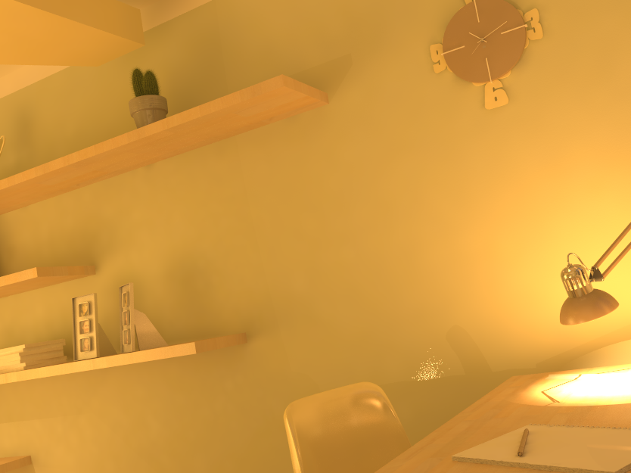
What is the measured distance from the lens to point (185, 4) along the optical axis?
9.08 feet

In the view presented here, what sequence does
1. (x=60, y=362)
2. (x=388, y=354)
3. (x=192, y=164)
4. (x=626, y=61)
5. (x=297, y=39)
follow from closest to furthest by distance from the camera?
1. (x=626, y=61)
2. (x=388, y=354)
3. (x=297, y=39)
4. (x=192, y=164)
5. (x=60, y=362)

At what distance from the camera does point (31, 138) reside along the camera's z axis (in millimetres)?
3227

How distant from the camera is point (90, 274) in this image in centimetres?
297

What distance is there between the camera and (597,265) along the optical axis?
161cm

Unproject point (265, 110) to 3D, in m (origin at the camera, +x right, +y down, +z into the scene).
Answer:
(-0.18, -0.45, 2.39)

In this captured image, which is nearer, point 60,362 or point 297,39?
point 297,39

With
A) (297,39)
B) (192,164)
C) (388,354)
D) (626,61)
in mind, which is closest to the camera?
(626,61)

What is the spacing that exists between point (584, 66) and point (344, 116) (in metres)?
0.81

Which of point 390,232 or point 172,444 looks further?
point 172,444

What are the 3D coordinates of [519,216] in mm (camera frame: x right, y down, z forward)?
(637, -64, 2080)

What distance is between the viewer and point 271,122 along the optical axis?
8.35 feet

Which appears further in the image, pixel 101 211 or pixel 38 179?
pixel 101 211

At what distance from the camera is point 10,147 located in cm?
330

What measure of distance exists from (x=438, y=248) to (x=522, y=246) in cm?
27

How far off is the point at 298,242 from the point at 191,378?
0.74m

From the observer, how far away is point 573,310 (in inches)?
60.4

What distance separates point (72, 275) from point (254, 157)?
38.9 inches

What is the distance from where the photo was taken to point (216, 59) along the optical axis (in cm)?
268

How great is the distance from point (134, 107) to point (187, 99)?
26 cm

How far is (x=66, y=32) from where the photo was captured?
8.09 ft

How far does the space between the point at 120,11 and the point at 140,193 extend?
2.41 ft

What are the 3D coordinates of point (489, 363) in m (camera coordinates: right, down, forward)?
(0.55, 0.40, 2.12)
